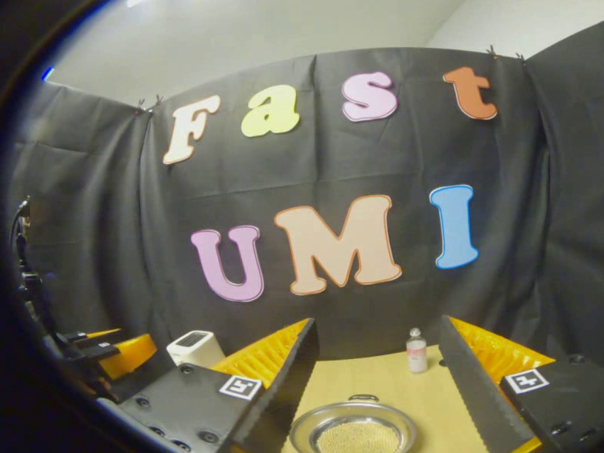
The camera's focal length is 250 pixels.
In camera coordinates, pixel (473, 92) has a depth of 635 mm.
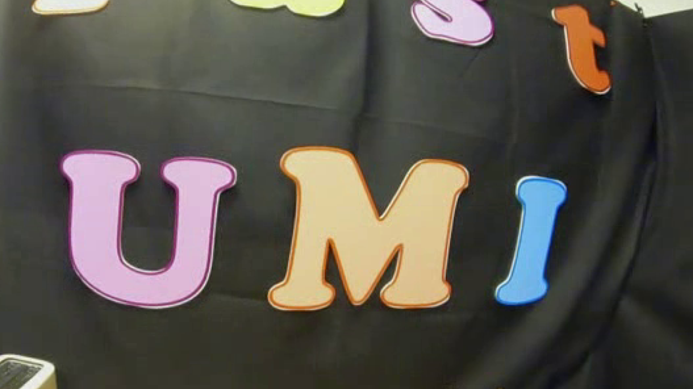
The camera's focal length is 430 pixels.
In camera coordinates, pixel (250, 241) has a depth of 672 mm.
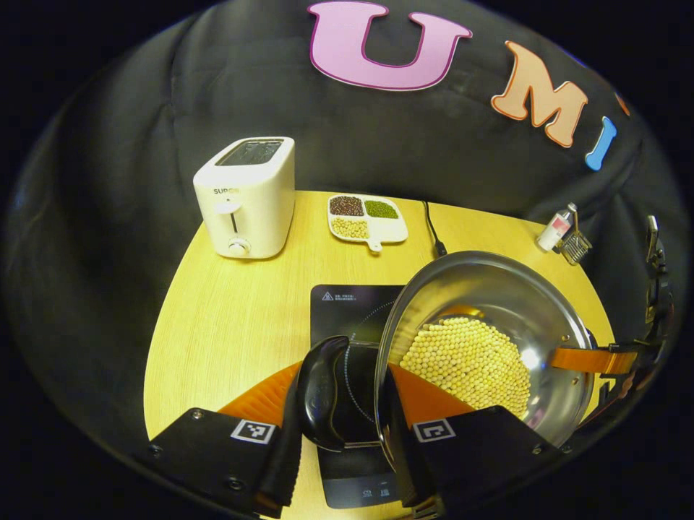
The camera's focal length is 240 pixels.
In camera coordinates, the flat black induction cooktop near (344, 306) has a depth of 253 mm.
